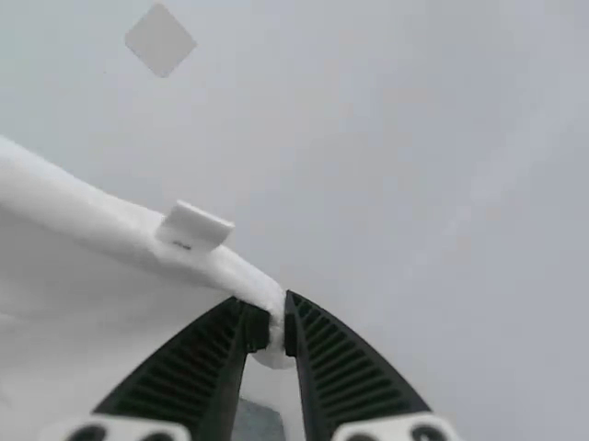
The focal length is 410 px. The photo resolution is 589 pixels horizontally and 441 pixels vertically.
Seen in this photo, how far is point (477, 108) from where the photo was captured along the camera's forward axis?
0.583 m

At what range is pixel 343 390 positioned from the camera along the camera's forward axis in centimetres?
8.7

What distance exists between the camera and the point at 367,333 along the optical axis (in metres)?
0.679

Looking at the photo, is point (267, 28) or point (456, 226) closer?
point (267, 28)

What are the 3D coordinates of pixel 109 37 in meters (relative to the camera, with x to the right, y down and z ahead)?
(-0.225, -0.212, 0.480)

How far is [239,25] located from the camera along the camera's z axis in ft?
1.711

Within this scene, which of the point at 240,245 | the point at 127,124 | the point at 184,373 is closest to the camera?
the point at 184,373

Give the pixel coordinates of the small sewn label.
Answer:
(192, 227)

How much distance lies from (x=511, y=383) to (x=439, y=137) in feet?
1.182

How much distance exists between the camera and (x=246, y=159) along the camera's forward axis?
0.563 meters

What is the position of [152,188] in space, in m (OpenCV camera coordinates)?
(-0.204, -0.043, 0.560)

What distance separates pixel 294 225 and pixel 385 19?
0.302m

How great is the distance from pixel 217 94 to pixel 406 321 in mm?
439

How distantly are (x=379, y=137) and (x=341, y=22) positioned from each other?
0.157 m

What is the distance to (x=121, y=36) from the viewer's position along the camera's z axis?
488mm

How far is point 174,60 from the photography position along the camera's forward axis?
1.694ft

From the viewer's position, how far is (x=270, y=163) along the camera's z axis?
1.878ft

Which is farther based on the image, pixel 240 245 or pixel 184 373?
pixel 240 245
